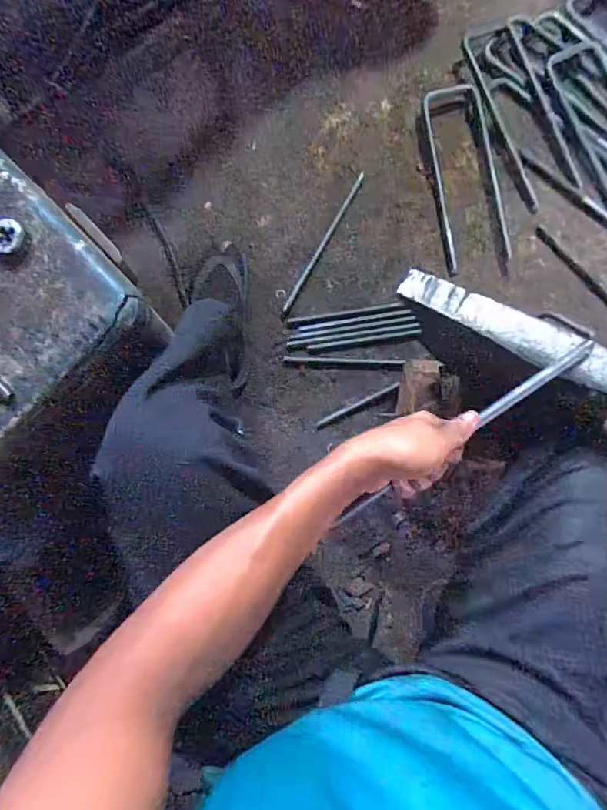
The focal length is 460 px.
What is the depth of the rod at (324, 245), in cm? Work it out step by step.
Endpoints: (363, 173), (280, 318)
Actual size ≈ 30.2 cm
Size in pixels = sqrt((363 - 280)^2 + (318 - 173)^2) = 167 px
Distance from the camera = focal length * actual size / size in pixels = 460 * 30.2 / 167 = 83.2 cm
